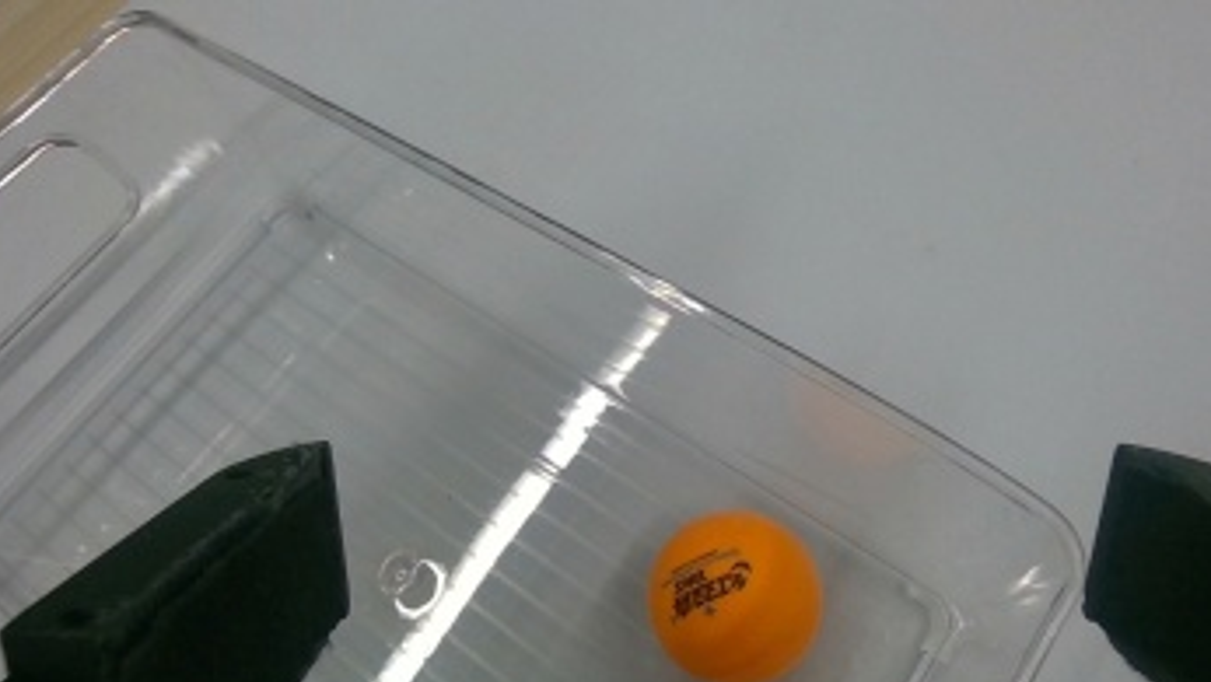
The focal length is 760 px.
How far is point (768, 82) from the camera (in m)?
0.267
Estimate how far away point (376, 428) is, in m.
0.234
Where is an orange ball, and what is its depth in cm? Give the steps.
Position in the image: (733, 585)
Endpoints: (649, 599), (820, 599)
Size in the image = 820 - 649 = 171 px
Physical size ≈ 3.9 cm
Distance = focal length · physical size / size in the image = 760 · 3.9 / 171 = 17.3 cm
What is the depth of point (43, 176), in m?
0.287
